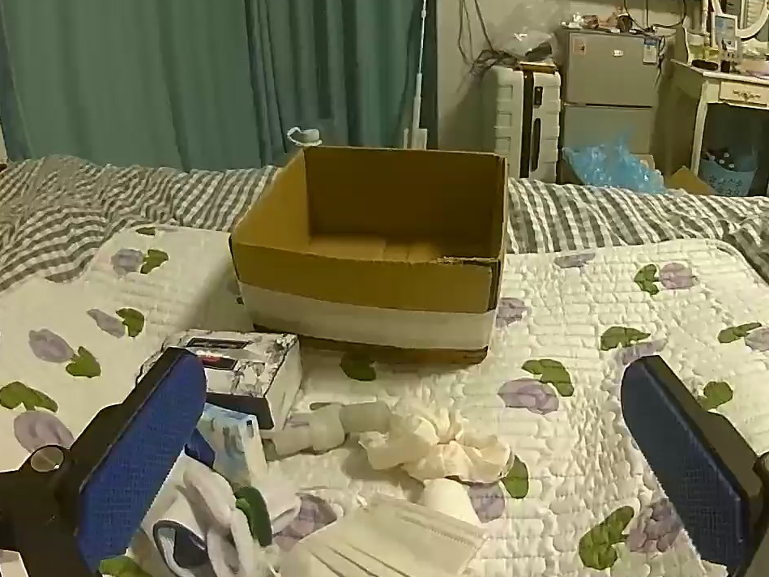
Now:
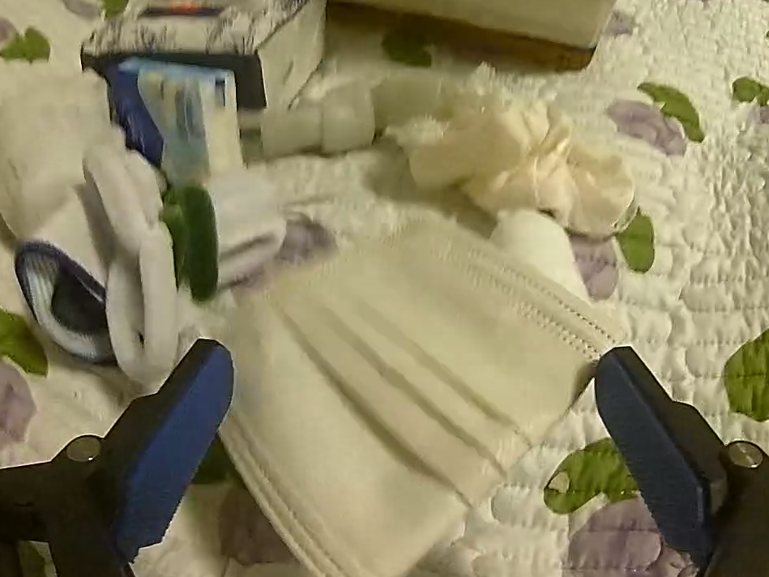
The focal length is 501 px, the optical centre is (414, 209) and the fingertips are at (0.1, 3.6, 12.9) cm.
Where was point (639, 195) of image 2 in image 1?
[518, 450]
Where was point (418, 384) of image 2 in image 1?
out of view
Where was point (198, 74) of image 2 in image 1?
[234, 418]
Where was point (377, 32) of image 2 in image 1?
[336, 355]
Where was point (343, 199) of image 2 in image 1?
[331, 485]
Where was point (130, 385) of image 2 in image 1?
out of view
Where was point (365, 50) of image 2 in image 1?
[330, 369]
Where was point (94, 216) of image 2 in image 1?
[194, 504]
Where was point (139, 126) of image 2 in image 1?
[196, 444]
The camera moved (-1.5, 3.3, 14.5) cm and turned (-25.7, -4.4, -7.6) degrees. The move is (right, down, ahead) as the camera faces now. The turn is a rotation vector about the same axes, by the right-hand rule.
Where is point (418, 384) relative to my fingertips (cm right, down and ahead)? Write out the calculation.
Match in image 1: out of view, so can't triangulate
Depth by eye ≈ 10.9 cm
Right of the camera ≈ 0.1 cm
Down from the camera ≈ 4.0 cm
From the fingertips = (right, down, depth) - fingertips = (0.1, 4.0, 10.9) - (0.1, 3.6, 12.9) = (0.0, 0.4, -2.0) cm
Would the fingertips close on that exact spot? yes
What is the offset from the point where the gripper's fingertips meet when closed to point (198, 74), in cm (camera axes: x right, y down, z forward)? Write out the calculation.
Match in image 1: (234, 418)
Lens distortion: too large to triangulate
Depth by eye ≈ 17.5 cm
Right of the camera ≈ -8.3 cm
Down from the camera ≈ -5.2 cm
From the fingertips = (right, down, depth) - fingertips = (-8.3, -5.2, 17.5) - (0.1, 3.6, 12.9) = (-8.4, -8.8, 4.6) cm
Would the fingertips close on that exact spot? no
